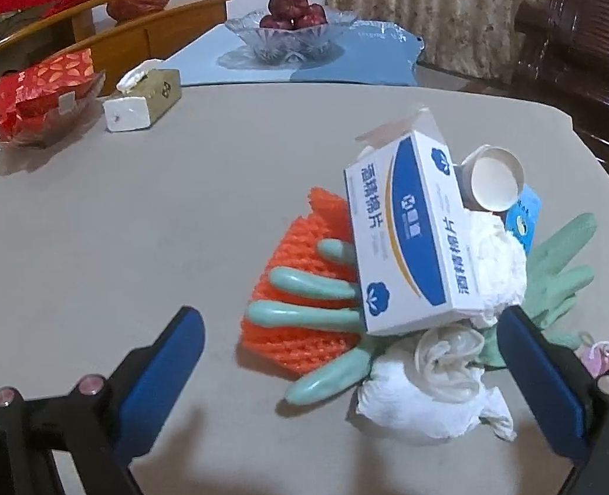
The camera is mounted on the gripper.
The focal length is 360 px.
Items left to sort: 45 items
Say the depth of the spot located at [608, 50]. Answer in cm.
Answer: 109.1 cm, roughly.
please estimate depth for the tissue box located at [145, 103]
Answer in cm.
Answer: It's about 46.3 cm away.
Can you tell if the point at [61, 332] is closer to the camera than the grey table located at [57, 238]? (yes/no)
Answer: Yes
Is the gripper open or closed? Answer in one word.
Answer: Open
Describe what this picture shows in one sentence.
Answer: A robot gripper reaches over a light-coloured table with a pile of items on it, including a blue and white box, green rubber gloves, orange foam netting and crumpled white material, with a bowl of dark red fruit in the background.
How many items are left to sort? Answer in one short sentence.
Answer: There are 45 items left to sort.
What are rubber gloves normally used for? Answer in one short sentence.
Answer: They are used to protect the hands during cleaning or other messy work.
